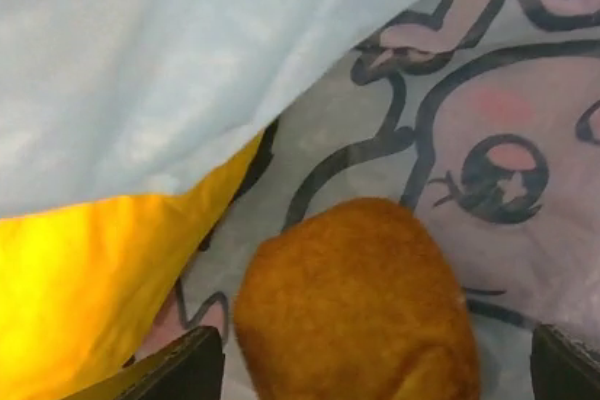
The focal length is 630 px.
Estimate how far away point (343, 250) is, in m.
0.151
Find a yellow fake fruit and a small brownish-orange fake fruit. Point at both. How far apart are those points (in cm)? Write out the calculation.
Yellow fake fruit: pixel (82, 281), depth ≈ 14.9 cm
Small brownish-orange fake fruit: pixel (358, 344), depth ≈ 14.6 cm
Offset in the image plane ≈ 6.7 cm
Depth offset = 14.9 - 14.6 = 0.3 cm
Distance = √(offset in the image plane² + depth offset²) = √(6.7² + 0.3²) = 6.7 cm
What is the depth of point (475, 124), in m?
0.162
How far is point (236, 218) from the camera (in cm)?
17.9
